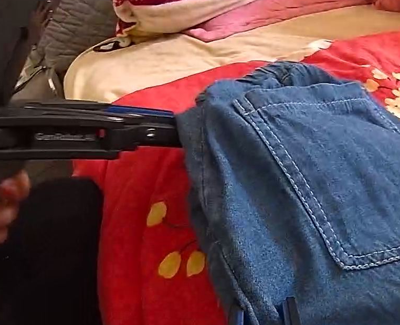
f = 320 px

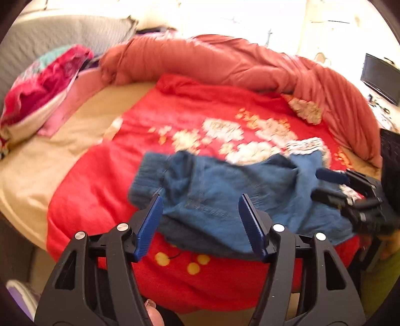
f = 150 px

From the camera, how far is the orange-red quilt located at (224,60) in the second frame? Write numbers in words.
Fifty-five centimetres.

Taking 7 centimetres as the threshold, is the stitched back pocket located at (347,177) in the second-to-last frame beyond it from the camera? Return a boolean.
True

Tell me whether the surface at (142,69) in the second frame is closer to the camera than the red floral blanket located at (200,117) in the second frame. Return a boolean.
False

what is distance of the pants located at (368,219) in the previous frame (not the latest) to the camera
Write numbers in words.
Twelve centimetres.

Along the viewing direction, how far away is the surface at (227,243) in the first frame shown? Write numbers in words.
Twelve centimetres.

